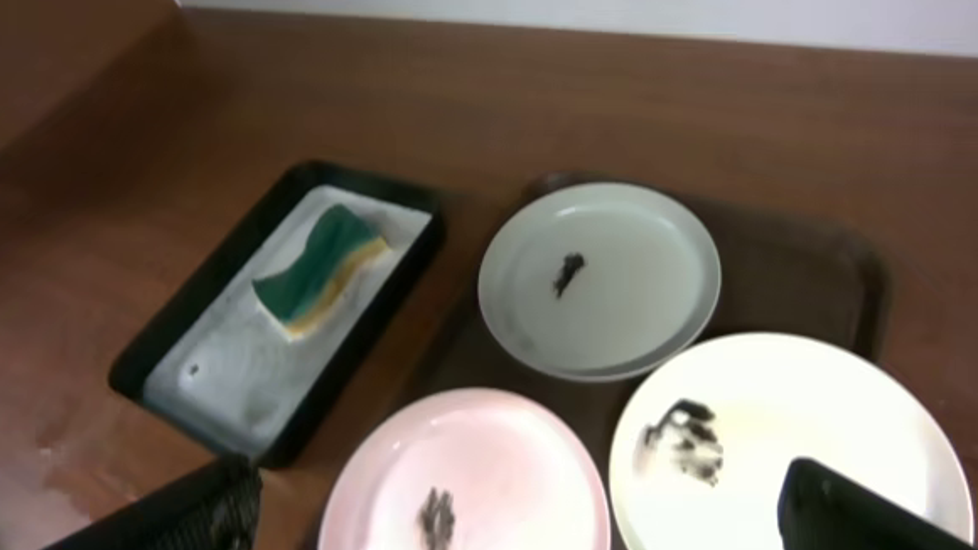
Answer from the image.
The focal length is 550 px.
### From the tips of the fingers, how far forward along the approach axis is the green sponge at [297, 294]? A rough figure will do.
Roughly 35cm

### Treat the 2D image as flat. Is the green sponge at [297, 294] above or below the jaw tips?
Above

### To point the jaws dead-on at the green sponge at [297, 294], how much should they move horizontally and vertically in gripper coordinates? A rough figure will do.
Left by 19cm, down by 13cm

